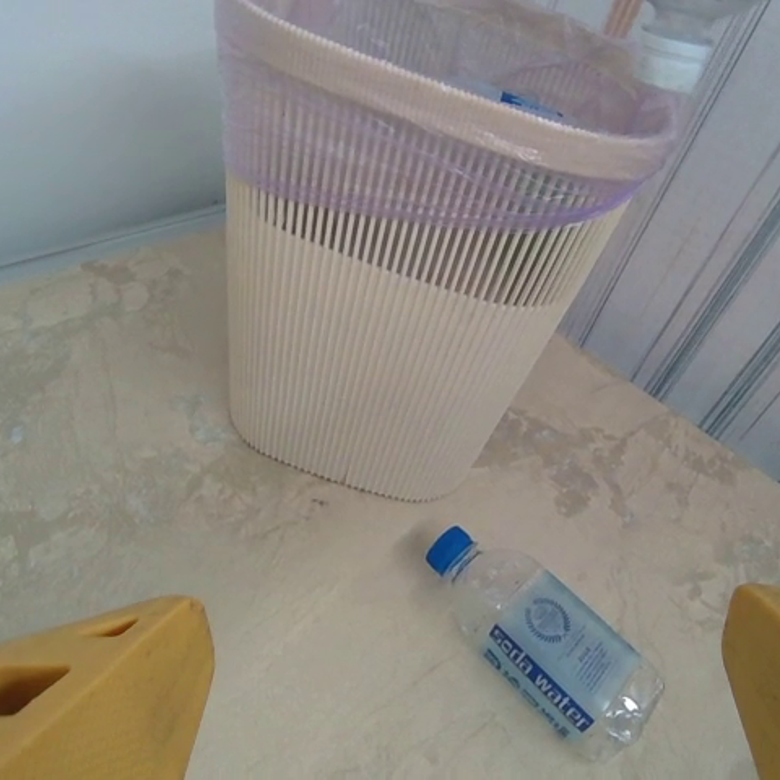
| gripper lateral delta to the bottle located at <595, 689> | right by 7.7 centimetres |
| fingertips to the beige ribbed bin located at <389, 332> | 27.9 centimetres |
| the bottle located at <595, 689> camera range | 35.9 centimetres |
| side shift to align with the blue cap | left by 0.4 centimetres |
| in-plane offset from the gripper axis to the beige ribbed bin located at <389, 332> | left by 4.1 centimetres / down by 6.0 centimetres |
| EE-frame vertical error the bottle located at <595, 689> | down by 24.1 centimetres |
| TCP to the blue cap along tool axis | 26.0 centimetres |
